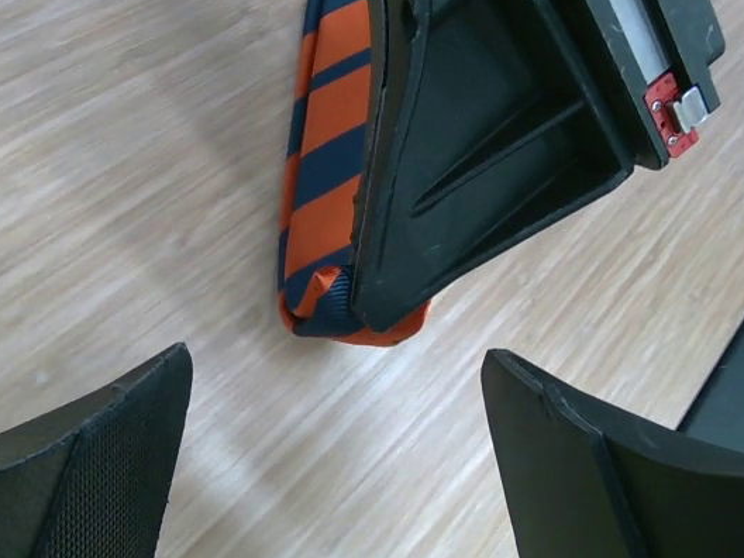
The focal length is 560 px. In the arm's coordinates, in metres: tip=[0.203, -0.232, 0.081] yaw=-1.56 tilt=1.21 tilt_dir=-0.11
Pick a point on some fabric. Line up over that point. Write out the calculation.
Fabric: at (326, 155)
Where the gripper would land: (286, 392)
Error right in the image ~ 0.011 m
Error up in the image ~ 0.098 m
Image right, in the arm's axes = (cos(yaw), sin(yaw)) = (cos(-1.56), sin(-1.56)) = (0.011, -1.000)
Image up, in the arm's axes = (-sin(yaw), cos(yaw)) = (1.000, 0.011)
Move = error right * image right + error up * image up = 0.011 * (0.011, -1.000) + 0.098 * (1.000, 0.011) = (0.098, -0.010) m
New position = tip + move = (0.203, -0.232) + (0.098, -0.010) = (0.301, -0.242) m
Distance to move = sqrt(0.098**2 + (-0.010)**2) = 0.099 m
Lined up to begin with (within 0.02 m)? 0.099 >= 0.02, so no
